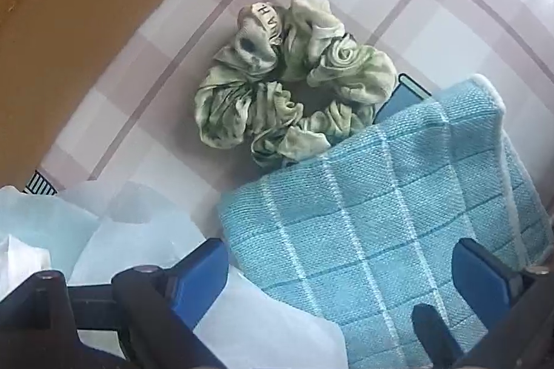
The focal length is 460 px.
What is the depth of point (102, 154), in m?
0.20
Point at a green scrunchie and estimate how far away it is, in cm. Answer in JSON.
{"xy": [276, 46], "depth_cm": 19.7}
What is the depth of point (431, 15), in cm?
22.4
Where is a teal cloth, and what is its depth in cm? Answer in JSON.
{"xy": [347, 235], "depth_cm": 20.4}
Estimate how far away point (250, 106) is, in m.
0.20
